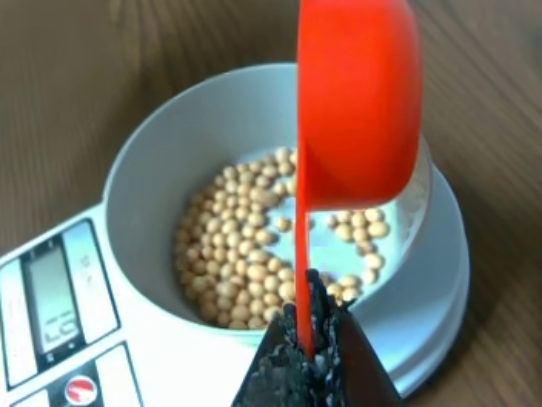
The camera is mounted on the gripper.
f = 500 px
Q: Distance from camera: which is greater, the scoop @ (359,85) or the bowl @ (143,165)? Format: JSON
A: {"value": "bowl"}
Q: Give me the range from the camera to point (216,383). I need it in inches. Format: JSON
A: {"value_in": 8.0}
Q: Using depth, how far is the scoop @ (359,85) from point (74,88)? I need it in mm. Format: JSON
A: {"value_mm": 314}
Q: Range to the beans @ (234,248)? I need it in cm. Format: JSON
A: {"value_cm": 20.8}
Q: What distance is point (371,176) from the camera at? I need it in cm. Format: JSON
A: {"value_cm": 10.6}
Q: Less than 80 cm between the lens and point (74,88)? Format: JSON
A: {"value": true}
